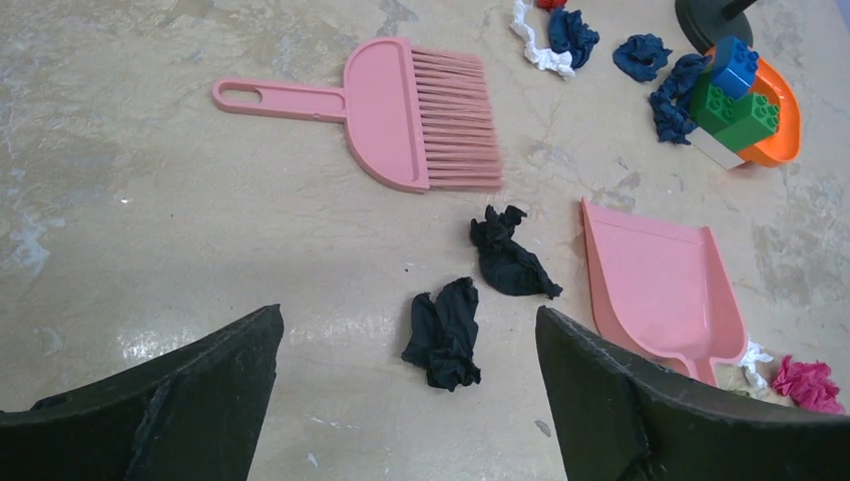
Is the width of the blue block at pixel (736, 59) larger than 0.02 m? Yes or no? Yes
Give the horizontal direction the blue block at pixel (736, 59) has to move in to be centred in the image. Left
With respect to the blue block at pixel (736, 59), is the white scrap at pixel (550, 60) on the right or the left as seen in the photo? Left
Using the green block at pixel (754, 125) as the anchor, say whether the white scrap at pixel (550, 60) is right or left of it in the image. Left
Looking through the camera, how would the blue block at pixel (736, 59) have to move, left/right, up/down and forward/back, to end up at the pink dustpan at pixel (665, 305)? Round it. 0.09 m to the left, 0.22 m down, 0.05 m back
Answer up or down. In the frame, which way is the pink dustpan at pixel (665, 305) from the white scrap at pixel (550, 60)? Down
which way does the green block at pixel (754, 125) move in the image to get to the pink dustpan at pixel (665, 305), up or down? Down
